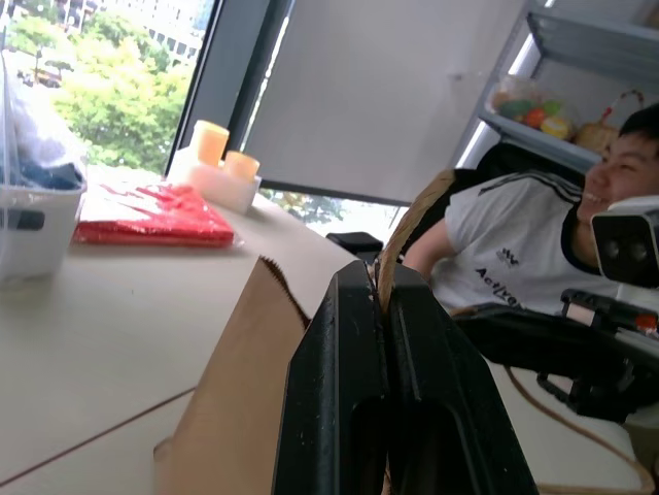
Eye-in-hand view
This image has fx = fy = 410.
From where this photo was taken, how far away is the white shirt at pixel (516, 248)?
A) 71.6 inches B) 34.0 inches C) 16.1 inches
B
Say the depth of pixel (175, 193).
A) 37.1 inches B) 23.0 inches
B
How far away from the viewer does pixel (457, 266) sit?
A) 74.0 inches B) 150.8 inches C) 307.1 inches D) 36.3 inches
D
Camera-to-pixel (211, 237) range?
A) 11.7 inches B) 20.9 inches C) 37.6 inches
B
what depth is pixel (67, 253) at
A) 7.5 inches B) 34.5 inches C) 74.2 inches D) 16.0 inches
D
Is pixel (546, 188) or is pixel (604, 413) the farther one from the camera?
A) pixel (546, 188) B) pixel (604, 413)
A
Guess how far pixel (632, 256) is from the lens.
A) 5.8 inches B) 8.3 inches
B
